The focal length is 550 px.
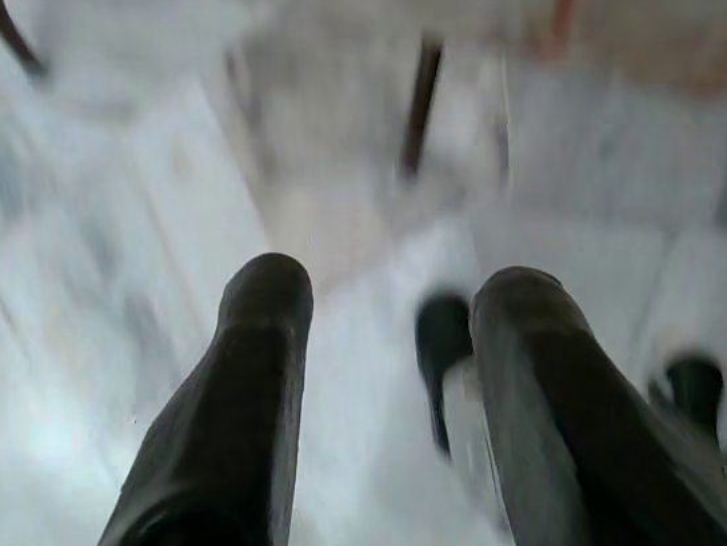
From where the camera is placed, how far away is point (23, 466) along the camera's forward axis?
65.6cm

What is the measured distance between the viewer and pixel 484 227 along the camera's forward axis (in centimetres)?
62.5

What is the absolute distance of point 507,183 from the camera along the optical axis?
0.624 meters

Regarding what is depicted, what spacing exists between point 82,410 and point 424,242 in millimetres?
463

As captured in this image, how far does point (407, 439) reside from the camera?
62.6cm

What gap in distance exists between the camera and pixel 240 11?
0.636m

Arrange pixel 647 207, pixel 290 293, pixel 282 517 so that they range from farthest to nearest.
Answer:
pixel 647 207 > pixel 290 293 > pixel 282 517

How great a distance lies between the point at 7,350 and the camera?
65.6 cm

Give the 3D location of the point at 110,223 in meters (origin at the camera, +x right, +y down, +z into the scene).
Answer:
(-0.308, -0.059, 0.646)

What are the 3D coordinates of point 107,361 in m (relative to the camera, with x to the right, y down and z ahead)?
(-0.312, 0.108, 0.647)

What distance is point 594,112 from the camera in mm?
622

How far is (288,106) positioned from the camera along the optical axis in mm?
633

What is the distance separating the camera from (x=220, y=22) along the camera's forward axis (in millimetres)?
637

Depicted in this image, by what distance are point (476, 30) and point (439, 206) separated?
0.284 m

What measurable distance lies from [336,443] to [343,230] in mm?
250

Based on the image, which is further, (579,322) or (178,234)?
(178,234)

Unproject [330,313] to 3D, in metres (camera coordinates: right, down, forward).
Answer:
(-0.040, 0.048, 0.631)

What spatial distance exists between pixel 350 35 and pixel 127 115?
0.931 feet

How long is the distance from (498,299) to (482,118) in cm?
57.1

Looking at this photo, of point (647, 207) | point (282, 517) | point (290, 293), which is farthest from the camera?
point (647, 207)

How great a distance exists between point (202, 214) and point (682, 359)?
0.581 meters

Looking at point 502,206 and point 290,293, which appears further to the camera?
point 502,206
